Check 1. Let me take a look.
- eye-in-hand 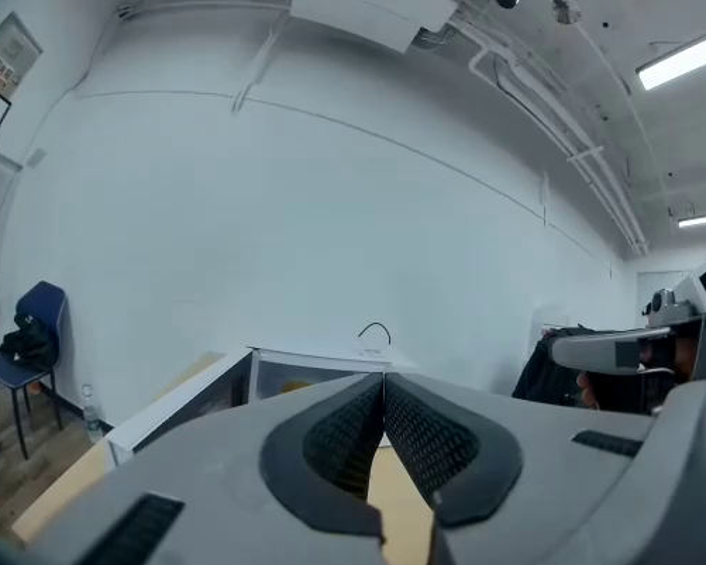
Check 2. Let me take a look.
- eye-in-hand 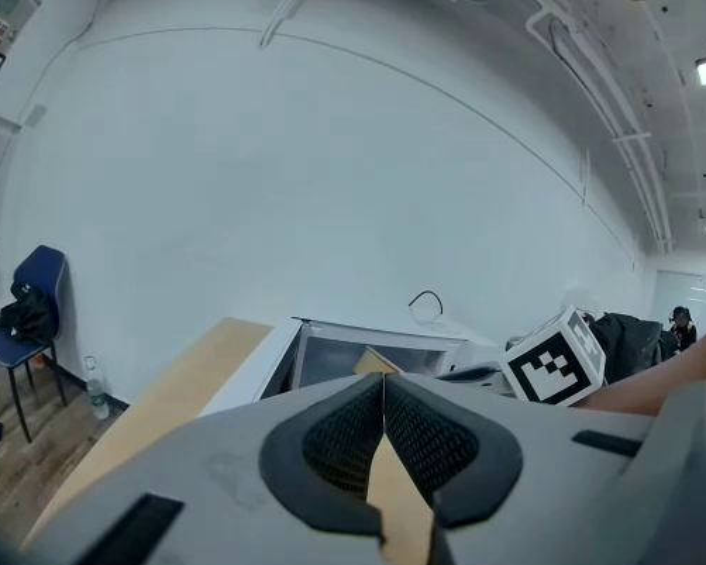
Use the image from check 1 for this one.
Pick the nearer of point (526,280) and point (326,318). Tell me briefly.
I'd say point (326,318).
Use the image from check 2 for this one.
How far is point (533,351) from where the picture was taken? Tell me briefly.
Looks like 13.2 centimetres.
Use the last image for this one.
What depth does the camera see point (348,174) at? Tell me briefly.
Somewhere near 79.5 centimetres.
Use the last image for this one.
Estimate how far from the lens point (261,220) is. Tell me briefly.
Depth: 76.8 centimetres.
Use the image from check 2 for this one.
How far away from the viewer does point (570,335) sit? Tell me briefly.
Roughly 11.3 centimetres.
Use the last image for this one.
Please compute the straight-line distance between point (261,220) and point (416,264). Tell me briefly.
Roughly 66.6 centimetres in a straight line.
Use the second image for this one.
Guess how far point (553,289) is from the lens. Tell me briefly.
Its depth is about 115.7 centimetres.
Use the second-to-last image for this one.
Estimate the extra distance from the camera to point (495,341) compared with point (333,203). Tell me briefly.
It's 26.5 centimetres deeper.
